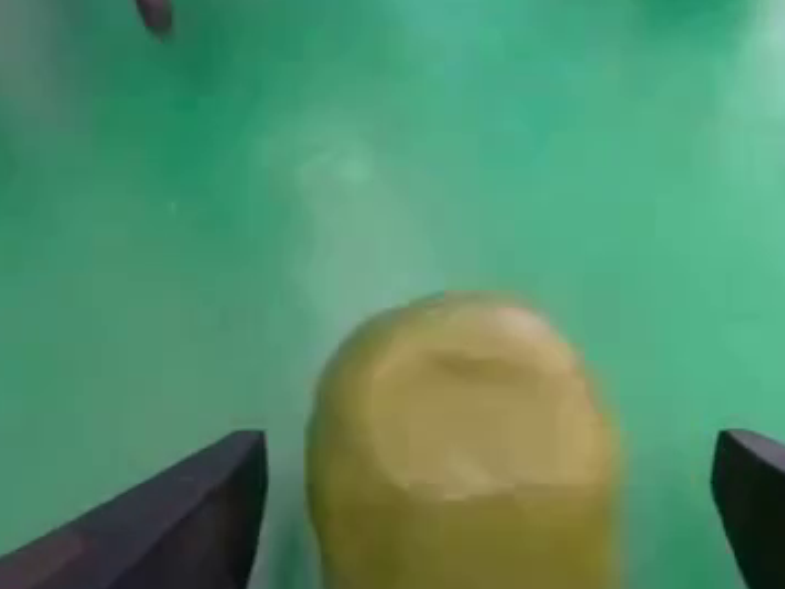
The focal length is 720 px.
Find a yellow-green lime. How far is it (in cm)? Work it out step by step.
Pixel: (467, 484)
Endpoints: (306, 489), (614, 489)
Size in the image = 614 - 306 = 308 px
Actual size ≈ 3.9 cm
Distance = focal length · actual size / size in the image = 720 · 3.9 / 308 = 9.1 cm
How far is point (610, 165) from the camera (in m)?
0.15
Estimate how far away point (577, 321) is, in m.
0.13
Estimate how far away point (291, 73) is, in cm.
16.0
